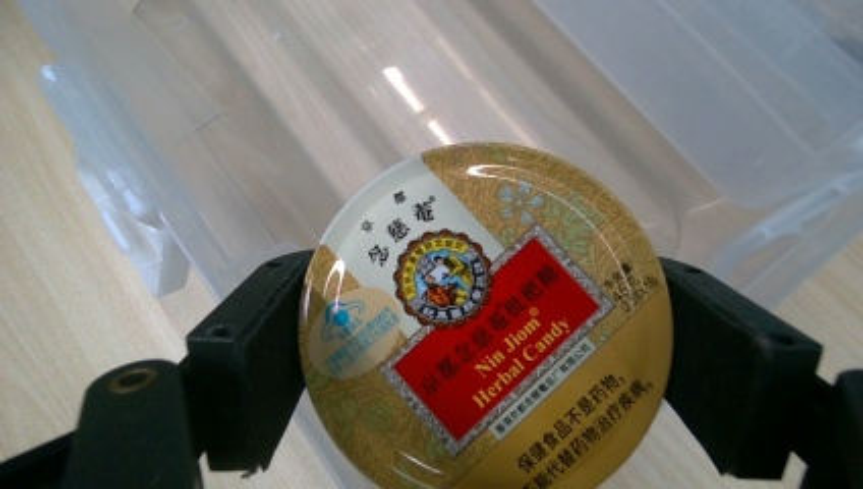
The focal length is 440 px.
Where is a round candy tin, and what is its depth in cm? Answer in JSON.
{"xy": [487, 324], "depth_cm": 7.1}
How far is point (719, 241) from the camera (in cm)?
23.0
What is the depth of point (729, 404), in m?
0.066
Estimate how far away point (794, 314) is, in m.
0.221
